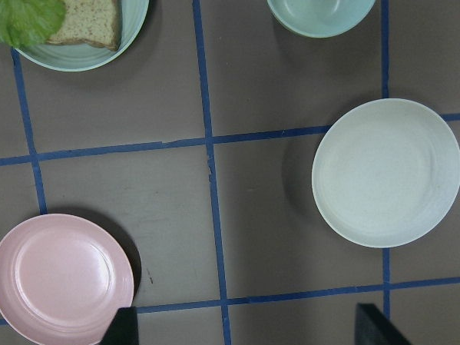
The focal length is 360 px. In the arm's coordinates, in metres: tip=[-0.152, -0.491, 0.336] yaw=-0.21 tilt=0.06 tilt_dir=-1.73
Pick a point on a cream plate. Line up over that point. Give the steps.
Cream plate: at (386, 174)
Spot straight below the gripper: (224, 185)
Offset right in the picture ≈ 0.225 m
Offset up in the picture ≈ 0.015 m
Picture right, in the arm's axes = (cos(yaw), sin(yaw)) = (cos(-0.21), sin(-0.21)) = (0.978, -0.208)
Picture up, in the arm's axes = (-sin(yaw), cos(yaw)) = (0.208, 0.978)
Move = offset right × picture right + offset up × picture up = 0.225 × (0.978, -0.208) + 0.015 × (0.208, 0.978) = (0.223, -0.032) m
New position = tip + move = (-0.152, -0.491) + (0.223, -0.032) = (0.071, -0.523) m
Distance to move = √(0.223² + (-0.032)²) = 0.225 m
Lined up before the move (within 0.02 m)? 0.225 ≥ 0.02, so no
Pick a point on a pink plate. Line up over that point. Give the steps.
Pink plate: at (61, 280)
Spot straight below the gripper: (224, 185)
Offset right in the picture ≈ -0.242 m
Offset up in the picture ≈ -0.141 m
Picture right, in the arm's axes = (cos(yaw), sin(yaw)) = (cos(-0.21), sin(-0.21)) = (0.978, -0.208)
Picture up, in the arm's axes = (-sin(yaw), cos(yaw)) = (0.208, 0.978)
Move = offset right × picture right + offset up × picture up = -0.242 × (0.978, -0.208) + (-0.141) × (0.208, 0.978) = (-0.266, -0.088) m
New position = tip + move = (-0.152, -0.491) + (-0.266, -0.088) = (-0.418, -0.579) m
Distance to move = √((-0.266)² + (-0.088)²) = 0.280 m
Lined up before the move (within 0.02 m)? 0.280 ≥ 0.02, so no
